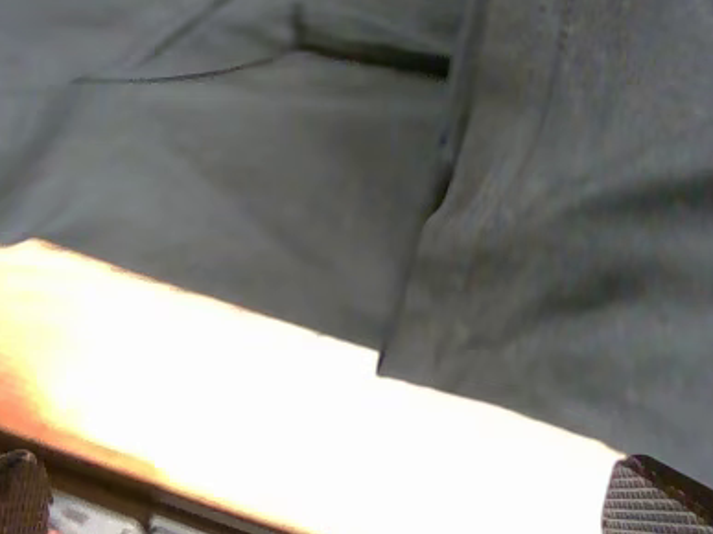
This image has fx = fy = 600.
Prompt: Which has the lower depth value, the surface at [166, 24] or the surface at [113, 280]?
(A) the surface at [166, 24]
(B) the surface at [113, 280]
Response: A

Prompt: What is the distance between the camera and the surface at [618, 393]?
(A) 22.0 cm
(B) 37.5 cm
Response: A

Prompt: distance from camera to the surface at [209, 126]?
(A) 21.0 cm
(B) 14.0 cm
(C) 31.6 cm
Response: A

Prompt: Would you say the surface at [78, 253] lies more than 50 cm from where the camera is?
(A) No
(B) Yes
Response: A

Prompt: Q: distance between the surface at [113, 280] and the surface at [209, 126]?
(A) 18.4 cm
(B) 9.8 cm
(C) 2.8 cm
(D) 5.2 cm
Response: B

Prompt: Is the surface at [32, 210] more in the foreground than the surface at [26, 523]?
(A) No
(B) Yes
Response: A

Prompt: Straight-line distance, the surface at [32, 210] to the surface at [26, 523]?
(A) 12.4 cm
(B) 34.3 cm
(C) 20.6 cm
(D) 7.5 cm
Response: C

